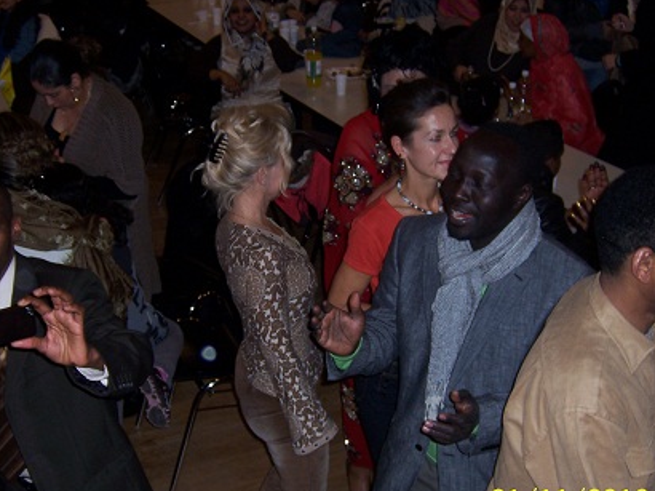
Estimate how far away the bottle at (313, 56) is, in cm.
636.7
